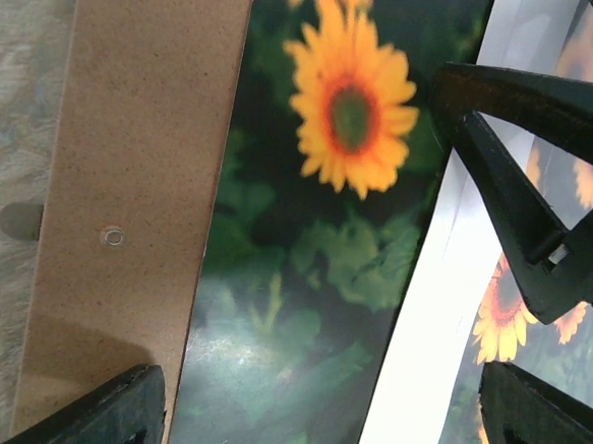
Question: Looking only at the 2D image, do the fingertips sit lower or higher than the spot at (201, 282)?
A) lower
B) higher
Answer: A

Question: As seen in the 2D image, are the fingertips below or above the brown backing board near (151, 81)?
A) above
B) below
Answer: B

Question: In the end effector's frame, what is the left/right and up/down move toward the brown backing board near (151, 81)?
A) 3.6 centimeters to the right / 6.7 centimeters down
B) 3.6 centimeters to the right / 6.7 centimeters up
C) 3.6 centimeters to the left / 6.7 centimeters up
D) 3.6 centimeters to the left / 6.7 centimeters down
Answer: C

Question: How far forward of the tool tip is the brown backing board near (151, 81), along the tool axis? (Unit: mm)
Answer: 18 millimeters

